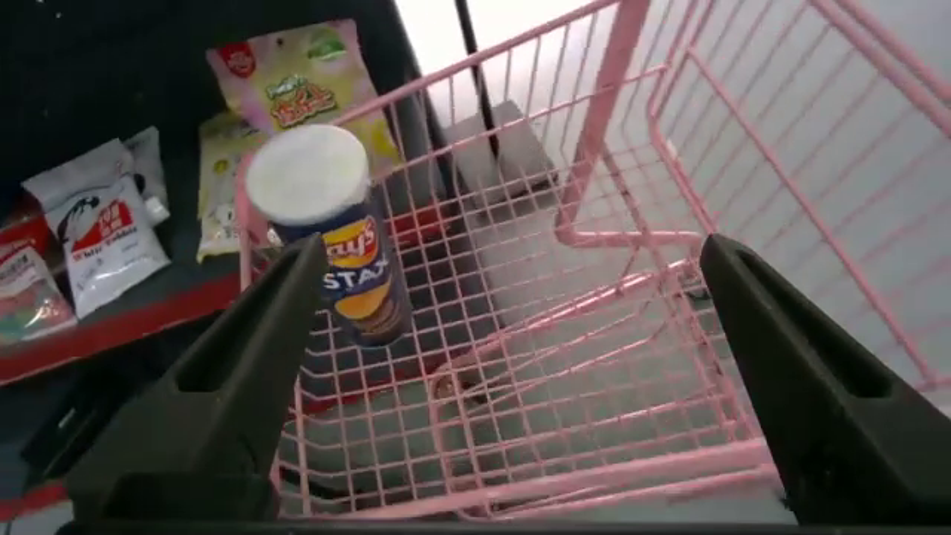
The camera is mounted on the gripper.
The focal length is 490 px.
1. Suppose the white lid stays put and the cart is blown away from it. Would the cart drift to the right in the photo? Answer in JSON.
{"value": "yes"}
2. If a tool sweeps the white lid rightward in the camera image, does the white lid get closer to the cart? Answer in JSON.
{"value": "yes"}
3. If the screen darkens row by row starting at the top, which of the white lid or the cart goes dark first? Answer in JSON.
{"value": "the white lid"}
4. If an ultrasonic sensor beside the lens pinged both, which echo would return last: the cart or the white lid? Answer in JSON.
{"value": "the cart"}
5. Suppose both were swapped for identical balls at the same spots. Which ball would appear larger, the cart or the white lid? Answer in JSON.
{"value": "the white lid"}
